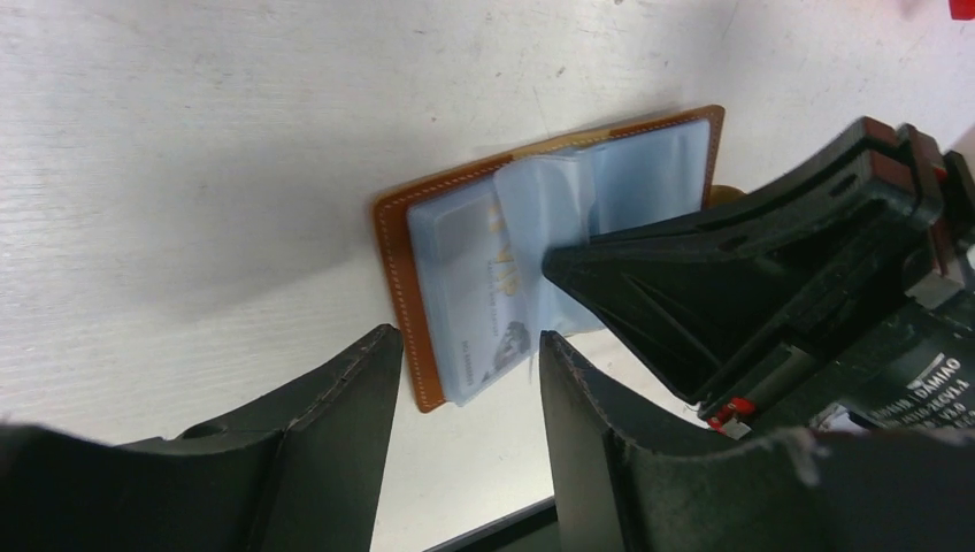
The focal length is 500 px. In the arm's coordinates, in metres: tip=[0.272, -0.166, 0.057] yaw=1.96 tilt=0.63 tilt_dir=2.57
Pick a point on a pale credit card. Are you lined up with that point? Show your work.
Pale credit card: pixel (477, 312)
Spot straight below the gripper: (406, 271)
Error right in the picture ~ 0.027 m
Error up in the picture ~ -0.024 m
Picture right, in the arm's axes = (cos(yaw), sin(yaw)) = (cos(1.96), sin(1.96)) = (-0.379, 0.925)
Picture up, in the arm's axes = (-sin(yaw), cos(yaw)) = (-0.925, -0.379)
Move = error right * picture right + error up * picture up = 0.027 * (-0.379, 0.925) + (-0.024) * (-0.925, -0.379) = (0.012, 0.034) m
New position = tip + move = (0.272, -0.166) + (0.012, 0.034) = (0.284, -0.132) m
Length of the move = sqrt(0.012**2 + 0.034**2) = 0.036 m
Lined up (within 0.02 m)? 0.036 >= 0.02, so no
